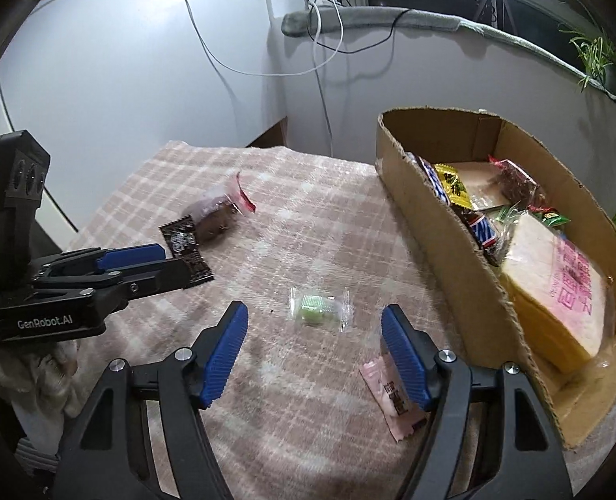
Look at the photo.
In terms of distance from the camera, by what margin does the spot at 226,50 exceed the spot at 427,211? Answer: 24.4 cm
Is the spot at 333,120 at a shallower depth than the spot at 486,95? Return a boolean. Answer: False
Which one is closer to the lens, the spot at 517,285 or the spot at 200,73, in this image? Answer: The spot at 517,285
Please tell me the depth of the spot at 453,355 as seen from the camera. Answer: 6.8 cm
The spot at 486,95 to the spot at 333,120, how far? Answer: 41.4 cm
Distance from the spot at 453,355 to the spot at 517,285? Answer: 6.7 cm
